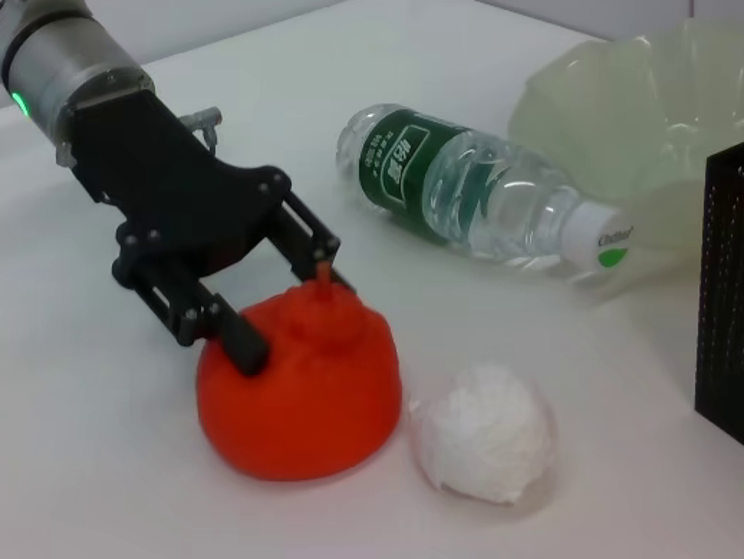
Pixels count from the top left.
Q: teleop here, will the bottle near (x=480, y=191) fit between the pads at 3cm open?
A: Nope.
